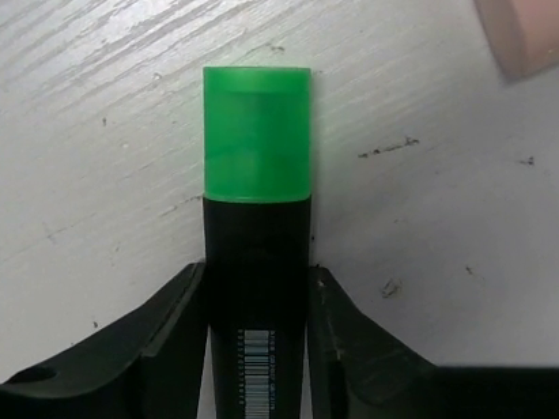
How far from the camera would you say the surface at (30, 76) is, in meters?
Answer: Approx. 0.141 m
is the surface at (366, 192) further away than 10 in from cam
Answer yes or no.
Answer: No
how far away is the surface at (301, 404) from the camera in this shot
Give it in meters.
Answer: Approx. 0.160 m
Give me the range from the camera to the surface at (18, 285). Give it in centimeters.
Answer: Approx. 15.6 cm
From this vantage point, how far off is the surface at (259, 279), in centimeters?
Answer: Approx. 13.5 cm
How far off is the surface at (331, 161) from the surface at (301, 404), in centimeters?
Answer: Approx. 7.4 cm
